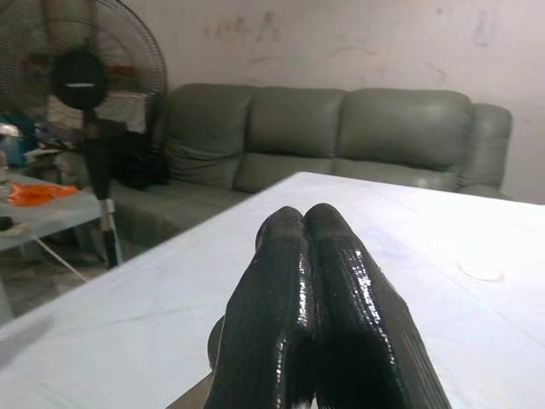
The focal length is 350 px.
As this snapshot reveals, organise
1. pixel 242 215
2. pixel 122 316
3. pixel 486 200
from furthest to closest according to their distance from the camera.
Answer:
pixel 486 200 → pixel 242 215 → pixel 122 316

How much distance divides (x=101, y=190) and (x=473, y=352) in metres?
1.051

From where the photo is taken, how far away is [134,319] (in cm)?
31.1

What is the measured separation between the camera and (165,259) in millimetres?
420

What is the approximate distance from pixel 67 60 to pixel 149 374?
87.0 cm

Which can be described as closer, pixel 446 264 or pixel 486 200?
pixel 446 264

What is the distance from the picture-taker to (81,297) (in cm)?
33.7

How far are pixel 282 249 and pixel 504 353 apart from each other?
0.317 metres

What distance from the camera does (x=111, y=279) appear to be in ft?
1.220

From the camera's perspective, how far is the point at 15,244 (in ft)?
3.418

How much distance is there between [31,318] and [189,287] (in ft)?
0.457

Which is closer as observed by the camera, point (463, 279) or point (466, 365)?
point (466, 365)

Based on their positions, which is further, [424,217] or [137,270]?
[424,217]

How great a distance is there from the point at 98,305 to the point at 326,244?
321mm

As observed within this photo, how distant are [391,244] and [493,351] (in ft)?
0.699

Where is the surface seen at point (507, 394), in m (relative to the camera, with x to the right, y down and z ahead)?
(0.170, 0.139, 0.250)

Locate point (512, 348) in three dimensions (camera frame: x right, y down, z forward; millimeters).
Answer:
(206, 127, 297)

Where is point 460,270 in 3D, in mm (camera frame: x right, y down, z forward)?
(233, 87, 429)

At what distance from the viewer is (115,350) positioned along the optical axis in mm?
274

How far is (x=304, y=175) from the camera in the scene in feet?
2.885

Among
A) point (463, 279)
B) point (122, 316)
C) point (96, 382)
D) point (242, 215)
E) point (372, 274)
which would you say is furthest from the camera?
point (242, 215)

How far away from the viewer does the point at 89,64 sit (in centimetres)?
87.2

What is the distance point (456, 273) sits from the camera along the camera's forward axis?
421mm
